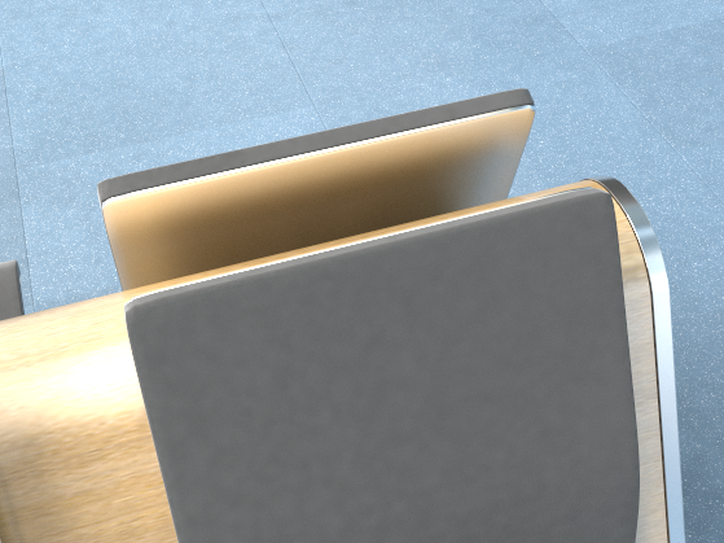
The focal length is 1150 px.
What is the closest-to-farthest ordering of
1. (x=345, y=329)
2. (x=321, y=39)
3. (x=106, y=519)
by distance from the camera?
(x=345, y=329)
(x=106, y=519)
(x=321, y=39)

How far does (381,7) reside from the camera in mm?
3223

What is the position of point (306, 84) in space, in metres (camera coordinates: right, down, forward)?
(-0.14, -0.48, 2.94)

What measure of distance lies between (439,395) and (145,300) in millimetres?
309

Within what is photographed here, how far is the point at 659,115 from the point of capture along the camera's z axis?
109 inches

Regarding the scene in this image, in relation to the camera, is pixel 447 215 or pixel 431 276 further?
pixel 447 215

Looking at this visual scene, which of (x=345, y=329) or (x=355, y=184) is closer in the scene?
(x=345, y=329)

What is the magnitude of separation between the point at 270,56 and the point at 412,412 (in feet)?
6.74

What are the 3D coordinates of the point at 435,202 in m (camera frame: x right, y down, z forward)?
(0.09, -0.08, 1.41)

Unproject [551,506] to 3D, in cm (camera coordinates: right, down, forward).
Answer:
(20, 25, 124)

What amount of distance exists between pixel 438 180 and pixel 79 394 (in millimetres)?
484

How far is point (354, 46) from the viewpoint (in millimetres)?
3073

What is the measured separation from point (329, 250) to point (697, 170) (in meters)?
1.70

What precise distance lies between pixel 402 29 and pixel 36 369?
216 centimetres

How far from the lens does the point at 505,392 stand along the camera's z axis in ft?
3.85

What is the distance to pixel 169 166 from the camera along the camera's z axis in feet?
3.96

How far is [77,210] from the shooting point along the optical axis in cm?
261

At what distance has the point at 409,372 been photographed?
114 centimetres

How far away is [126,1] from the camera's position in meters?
3.32

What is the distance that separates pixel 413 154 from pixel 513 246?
21 cm

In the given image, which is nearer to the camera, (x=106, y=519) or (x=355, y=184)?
(x=106, y=519)

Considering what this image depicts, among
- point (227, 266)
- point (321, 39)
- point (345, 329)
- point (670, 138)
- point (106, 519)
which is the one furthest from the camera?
point (321, 39)

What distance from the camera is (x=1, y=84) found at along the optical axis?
9.90 ft
